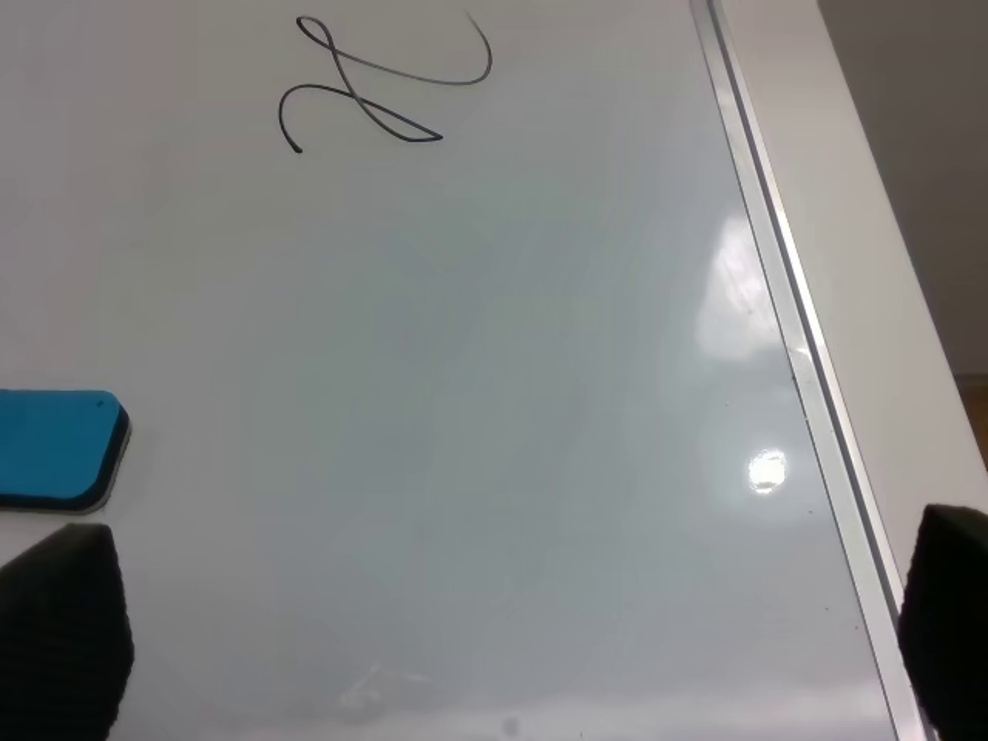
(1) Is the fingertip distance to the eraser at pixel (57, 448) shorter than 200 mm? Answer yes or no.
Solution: No
